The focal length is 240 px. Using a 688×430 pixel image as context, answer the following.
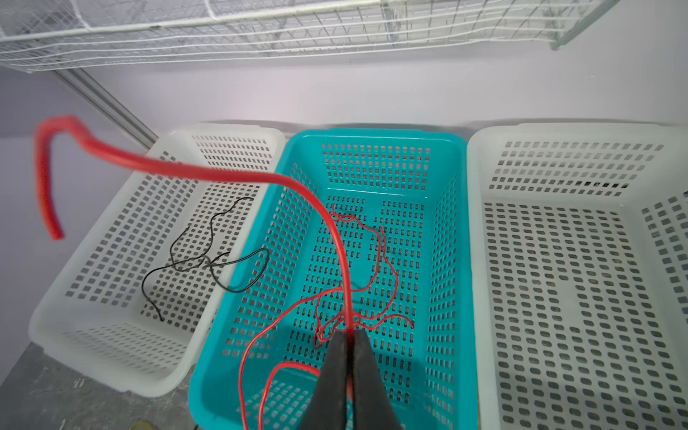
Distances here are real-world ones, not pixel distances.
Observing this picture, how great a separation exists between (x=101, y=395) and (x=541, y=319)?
61.7 cm

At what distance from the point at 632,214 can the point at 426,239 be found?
0.878 feet

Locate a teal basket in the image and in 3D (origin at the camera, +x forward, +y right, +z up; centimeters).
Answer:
(375, 137), at (34.6, 4.0, 9.3)

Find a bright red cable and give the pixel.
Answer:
[208, 176]

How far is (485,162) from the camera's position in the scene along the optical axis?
13.02 inches

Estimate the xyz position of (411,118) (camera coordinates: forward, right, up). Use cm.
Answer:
(39.0, 10.3, 13.4)

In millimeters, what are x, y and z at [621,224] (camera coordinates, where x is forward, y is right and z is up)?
(323, 368, -23)

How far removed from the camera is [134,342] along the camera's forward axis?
32.9 cm

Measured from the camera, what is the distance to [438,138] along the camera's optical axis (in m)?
0.322

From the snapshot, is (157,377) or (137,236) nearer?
(157,377)

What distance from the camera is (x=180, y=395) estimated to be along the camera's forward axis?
33.6 centimetres

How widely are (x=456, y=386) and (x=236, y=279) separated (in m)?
0.246

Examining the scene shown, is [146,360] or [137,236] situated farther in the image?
[137,236]

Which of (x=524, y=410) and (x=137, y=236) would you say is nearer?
(x=524, y=410)

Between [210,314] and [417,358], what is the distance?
9.88 inches

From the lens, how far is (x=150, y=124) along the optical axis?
1.923ft

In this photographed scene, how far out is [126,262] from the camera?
15.64 inches

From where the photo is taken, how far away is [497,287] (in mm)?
312

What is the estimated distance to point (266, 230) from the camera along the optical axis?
32.1cm
